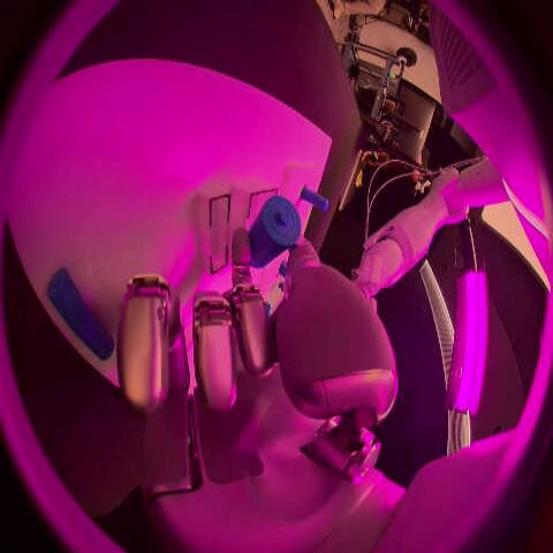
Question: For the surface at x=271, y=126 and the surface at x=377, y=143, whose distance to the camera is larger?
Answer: the surface at x=377, y=143

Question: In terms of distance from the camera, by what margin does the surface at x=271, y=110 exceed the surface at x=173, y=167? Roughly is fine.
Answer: approx. 4 cm

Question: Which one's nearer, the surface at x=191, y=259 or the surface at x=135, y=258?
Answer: the surface at x=135, y=258

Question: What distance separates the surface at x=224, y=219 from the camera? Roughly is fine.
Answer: approx. 11 cm

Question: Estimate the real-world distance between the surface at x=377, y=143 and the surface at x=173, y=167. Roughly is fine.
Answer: approx. 70 cm

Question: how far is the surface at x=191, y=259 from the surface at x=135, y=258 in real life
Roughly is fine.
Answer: approx. 5 cm

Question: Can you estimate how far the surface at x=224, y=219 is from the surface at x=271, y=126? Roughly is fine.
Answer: approx. 8 cm

